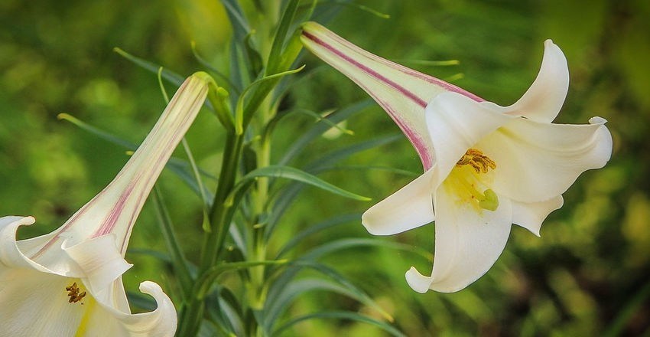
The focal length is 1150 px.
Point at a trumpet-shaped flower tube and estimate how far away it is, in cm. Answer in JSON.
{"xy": [471, 158], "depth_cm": 58.3}
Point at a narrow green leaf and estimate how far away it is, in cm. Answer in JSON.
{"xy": [130, 145], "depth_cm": 61.6}
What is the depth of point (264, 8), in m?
0.69
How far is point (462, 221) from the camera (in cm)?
55.8
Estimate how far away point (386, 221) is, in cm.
51.6
